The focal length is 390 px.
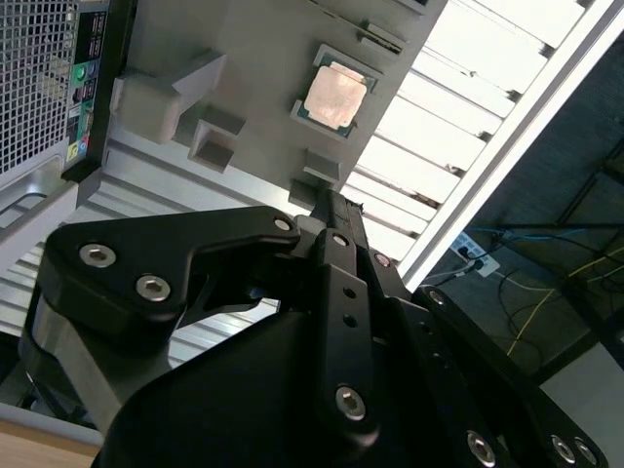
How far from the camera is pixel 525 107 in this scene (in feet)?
1.100

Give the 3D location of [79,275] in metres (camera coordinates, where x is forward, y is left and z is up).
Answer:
(0.066, 0.040, -0.008)

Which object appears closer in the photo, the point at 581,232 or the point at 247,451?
the point at 247,451

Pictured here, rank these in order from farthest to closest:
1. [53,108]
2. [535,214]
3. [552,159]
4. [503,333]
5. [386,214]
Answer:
1. [503,333]
2. [535,214]
3. [552,159]
4. [386,214]
5. [53,108]

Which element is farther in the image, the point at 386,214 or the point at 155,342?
the point at 386,214

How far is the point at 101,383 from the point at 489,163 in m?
0.376

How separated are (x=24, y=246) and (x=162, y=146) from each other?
0.473ft

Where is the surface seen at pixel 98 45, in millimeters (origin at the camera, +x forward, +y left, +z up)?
(302, 167, 148)

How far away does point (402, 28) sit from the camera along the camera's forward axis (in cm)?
30.2

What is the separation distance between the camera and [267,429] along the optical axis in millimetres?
60

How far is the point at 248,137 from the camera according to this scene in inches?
13.95

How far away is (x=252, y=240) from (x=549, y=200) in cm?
142.5

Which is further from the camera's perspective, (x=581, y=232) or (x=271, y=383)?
(x=581, y=232)

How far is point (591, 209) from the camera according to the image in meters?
1.258

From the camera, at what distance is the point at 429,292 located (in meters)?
0.119

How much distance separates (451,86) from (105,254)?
0.330 metres

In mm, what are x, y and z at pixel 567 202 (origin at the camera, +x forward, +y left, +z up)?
(1272, -857, 99)

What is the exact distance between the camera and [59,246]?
0.070 metres

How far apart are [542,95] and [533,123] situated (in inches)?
0.95

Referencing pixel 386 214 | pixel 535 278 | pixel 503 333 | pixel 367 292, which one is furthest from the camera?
pixel 503 333

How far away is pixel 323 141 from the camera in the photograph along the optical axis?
13.93 inches

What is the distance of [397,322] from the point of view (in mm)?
95

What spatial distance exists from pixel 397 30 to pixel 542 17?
11.5 cm
